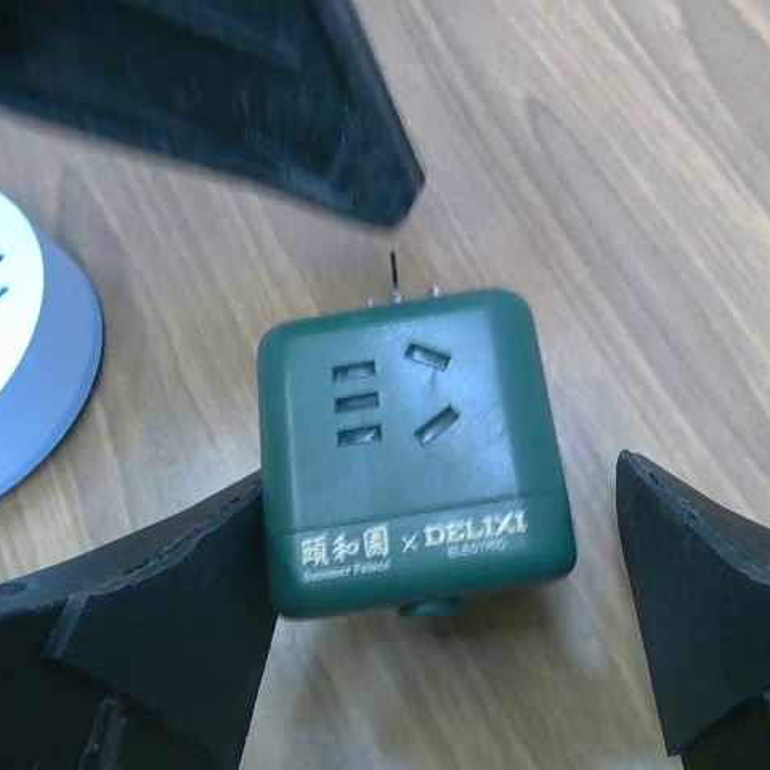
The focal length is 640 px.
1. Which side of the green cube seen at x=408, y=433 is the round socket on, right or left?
Left.
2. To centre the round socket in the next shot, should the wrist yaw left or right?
Left.
